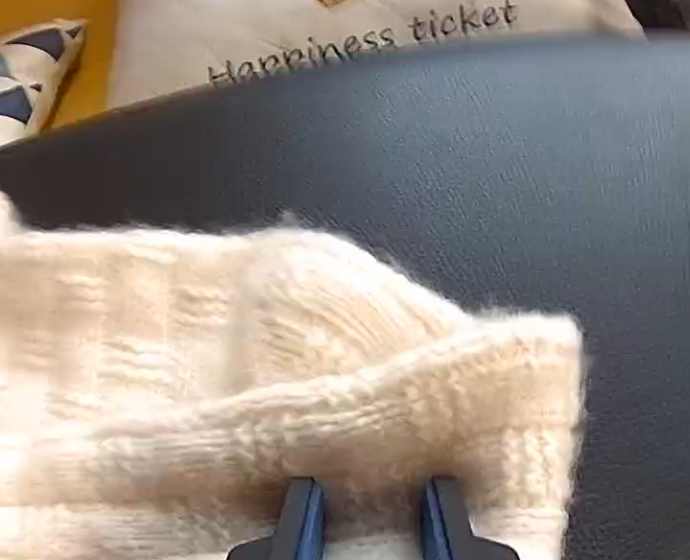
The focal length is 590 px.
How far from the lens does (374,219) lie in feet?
0.673

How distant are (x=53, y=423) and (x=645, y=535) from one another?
0.519 ft

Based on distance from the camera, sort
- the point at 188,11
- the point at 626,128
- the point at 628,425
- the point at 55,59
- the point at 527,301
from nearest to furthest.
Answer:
the point at 628,425 < the point at 527,301 < the point at 626,128 < the point at 188,11 < the point at 55,59

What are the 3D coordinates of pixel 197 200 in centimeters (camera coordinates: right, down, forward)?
(-6.1, -3.3, 23.7)

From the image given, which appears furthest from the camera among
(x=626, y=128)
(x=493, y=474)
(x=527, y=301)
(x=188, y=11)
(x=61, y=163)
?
(x=188, y=11)

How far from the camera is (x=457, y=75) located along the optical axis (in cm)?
25.6

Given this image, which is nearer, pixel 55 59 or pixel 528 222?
pixel 528 222

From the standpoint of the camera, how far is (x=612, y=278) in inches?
6.59

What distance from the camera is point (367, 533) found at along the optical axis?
0.116 metres

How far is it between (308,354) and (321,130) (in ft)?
0.446

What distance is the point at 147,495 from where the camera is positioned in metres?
0.129

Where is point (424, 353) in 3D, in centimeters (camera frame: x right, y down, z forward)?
(1.7, 1.5, 12.4)

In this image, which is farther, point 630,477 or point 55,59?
point 55,59

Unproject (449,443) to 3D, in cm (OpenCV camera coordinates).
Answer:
(2.1, 3.3, 11.6)

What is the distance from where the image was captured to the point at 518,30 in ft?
1.571

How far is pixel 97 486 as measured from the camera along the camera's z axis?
131 mm

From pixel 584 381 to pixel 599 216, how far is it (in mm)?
64

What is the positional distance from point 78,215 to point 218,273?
0.129m

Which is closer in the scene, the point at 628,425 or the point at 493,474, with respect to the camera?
the point at 493,474

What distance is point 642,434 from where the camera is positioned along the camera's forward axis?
5.29 inches

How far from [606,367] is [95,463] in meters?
0.136

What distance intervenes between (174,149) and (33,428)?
158 millimetres

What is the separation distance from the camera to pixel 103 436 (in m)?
0.136
